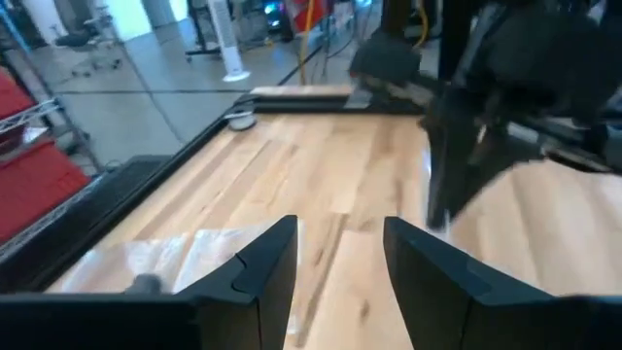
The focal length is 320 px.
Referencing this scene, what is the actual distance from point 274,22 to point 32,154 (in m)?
4.017

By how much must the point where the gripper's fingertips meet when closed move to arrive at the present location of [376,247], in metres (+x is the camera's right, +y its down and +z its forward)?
(0.069, 0.068, 0.288)

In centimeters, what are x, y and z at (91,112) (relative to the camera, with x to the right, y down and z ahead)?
(-241.1, -71.6, 338.7)

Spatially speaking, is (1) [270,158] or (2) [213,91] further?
(2) [213,91]

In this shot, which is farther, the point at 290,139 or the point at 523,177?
the point at 290,139

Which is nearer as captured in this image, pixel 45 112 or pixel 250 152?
pixel 250 152

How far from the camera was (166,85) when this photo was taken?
12.543 ft

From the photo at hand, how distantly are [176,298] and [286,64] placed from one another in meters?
3.991

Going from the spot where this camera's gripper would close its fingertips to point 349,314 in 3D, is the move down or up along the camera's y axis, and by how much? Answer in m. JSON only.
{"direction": "down", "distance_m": 0.124}

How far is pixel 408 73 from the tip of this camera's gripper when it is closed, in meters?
0.123

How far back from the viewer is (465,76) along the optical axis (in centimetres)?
19.2

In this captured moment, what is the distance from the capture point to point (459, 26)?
882 mm

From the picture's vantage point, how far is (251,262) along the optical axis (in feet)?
0.229

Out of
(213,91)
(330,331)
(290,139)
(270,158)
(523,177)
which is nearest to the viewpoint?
(330,331)

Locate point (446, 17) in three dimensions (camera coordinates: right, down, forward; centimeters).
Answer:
(37.6, -45.6, 88.3)

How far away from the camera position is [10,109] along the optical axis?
1.035 metres

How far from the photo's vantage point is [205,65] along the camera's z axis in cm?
434.7

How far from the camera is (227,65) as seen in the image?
11.744 feet

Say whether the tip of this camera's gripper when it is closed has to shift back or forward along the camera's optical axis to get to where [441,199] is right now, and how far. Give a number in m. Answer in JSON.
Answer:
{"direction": "forward", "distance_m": 0.098}

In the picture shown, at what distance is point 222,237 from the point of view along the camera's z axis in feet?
1.471

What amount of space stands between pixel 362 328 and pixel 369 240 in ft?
0.388

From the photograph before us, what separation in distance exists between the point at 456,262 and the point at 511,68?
139 mm

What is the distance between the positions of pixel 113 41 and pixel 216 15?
2552 mm

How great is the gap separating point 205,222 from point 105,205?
1.699 ft

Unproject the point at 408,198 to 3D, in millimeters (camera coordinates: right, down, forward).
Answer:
(139, 30, 462)

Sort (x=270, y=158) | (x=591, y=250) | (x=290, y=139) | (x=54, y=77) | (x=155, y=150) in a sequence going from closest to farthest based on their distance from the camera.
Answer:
(x=591, y=250), (x=270, y=158), (x=290, y=139), (x=155, y=150), (x=54, y=77)

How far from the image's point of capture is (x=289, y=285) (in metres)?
0.093
